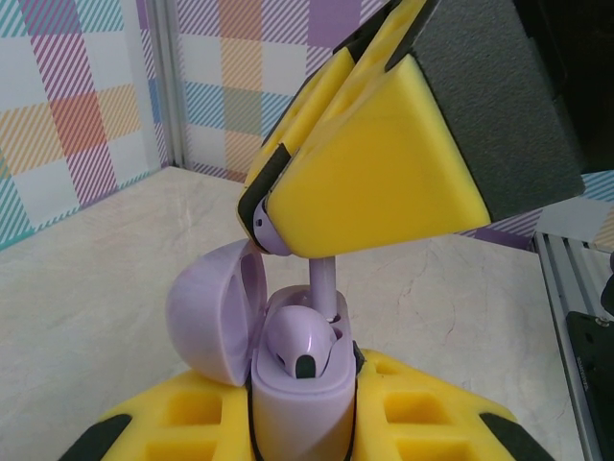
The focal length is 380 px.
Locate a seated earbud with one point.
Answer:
(301, 344)

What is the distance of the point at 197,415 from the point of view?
2.83 inches

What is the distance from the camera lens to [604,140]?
9.3 cm

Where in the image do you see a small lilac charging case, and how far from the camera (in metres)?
(297, 400), 0.065 metres

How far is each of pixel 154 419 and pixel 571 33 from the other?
0.12 m

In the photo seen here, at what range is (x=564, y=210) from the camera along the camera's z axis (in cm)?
61.4

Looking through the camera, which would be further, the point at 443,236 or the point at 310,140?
the point at 443,236

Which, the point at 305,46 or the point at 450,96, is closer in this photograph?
the point at 450,96

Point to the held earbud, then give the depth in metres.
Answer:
[324,283], 0.086 metres

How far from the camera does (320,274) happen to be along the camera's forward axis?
8.6cm

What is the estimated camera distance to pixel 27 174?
0.56 metres

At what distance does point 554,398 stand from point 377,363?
389 mm

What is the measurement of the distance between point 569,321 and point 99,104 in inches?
30.58

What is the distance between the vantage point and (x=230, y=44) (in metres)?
0.71

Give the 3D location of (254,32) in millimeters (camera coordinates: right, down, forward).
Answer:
(-85, -361, 677)

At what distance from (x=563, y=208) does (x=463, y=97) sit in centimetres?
67.9

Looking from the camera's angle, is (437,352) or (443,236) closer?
(437,352)

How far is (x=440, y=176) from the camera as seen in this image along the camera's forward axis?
0.07 m

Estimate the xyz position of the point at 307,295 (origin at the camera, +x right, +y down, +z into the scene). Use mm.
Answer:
(1, 16, 93)

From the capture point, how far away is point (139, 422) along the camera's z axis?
6.2cm
